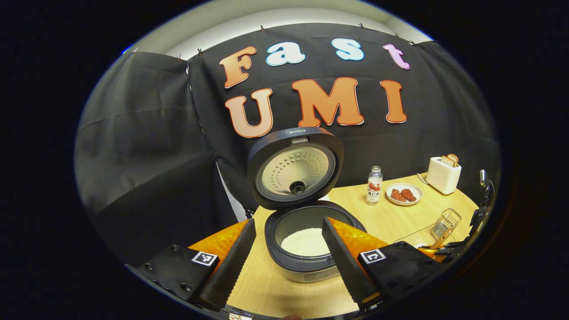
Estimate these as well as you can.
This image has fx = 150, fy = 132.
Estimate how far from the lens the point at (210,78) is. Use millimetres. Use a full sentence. In this image, the depth of the point at (210,78) is roughly 740 mm.
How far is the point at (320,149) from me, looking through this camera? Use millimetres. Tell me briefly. The depth of the point at (320,149) is 290 mm.
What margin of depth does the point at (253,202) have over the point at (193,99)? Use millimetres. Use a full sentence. The extra depth of the point at (253,202) over the point at (193,99) is 321 mm.
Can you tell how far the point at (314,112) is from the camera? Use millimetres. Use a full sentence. The camera is separated from the point at (314,112) by 680 mm.
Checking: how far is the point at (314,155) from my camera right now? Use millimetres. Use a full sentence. The point at (314,155) lies at roughly 304 mm from the camera.
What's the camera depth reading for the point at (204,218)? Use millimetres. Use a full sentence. The z-distance from the camera to the point at (204,218) is 759 mm.
